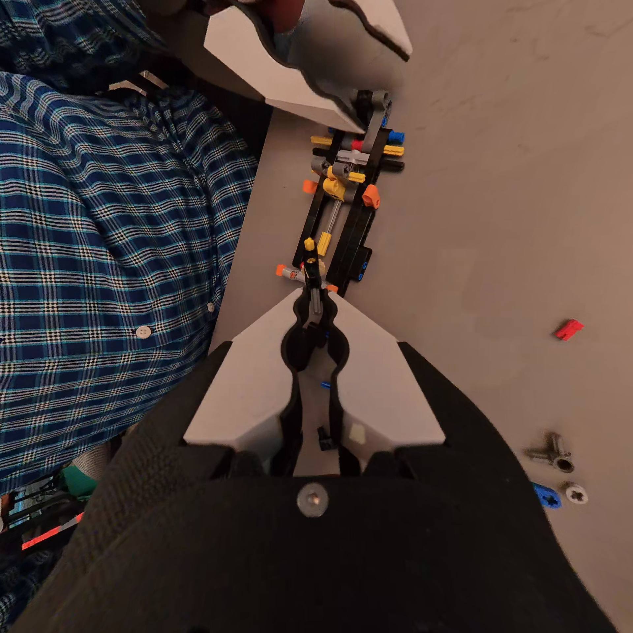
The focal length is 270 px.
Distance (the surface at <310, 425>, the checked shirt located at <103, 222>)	22.5 cm
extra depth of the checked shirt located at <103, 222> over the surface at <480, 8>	5.9 cm
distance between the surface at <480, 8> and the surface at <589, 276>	15.4 cm
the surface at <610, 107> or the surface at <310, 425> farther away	the surface at <310, 425>
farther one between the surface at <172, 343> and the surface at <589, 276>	the surface at <172, 343>
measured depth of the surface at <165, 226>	23.7 cm
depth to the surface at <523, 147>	13.4 cm
